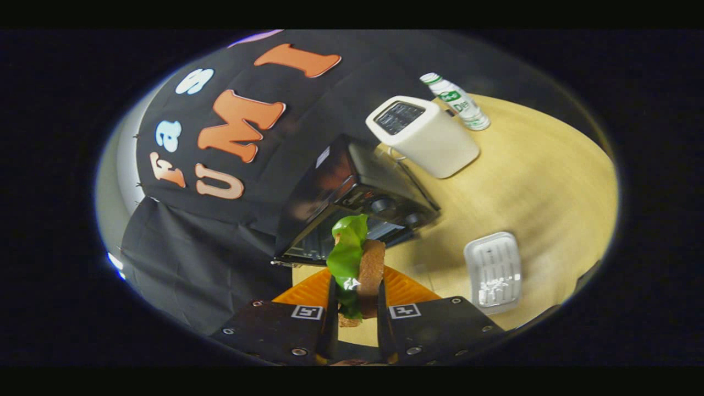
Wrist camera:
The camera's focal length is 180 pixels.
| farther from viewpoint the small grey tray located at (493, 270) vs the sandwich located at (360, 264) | The small grey tray |
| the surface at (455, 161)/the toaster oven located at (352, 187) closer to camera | The toaster oven located at (352, 187) |
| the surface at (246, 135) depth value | 54.7 cm |
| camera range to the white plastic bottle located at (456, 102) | 23.8 cm |
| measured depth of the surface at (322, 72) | 42.0 cm |
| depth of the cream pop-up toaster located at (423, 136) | 23.1 cm |
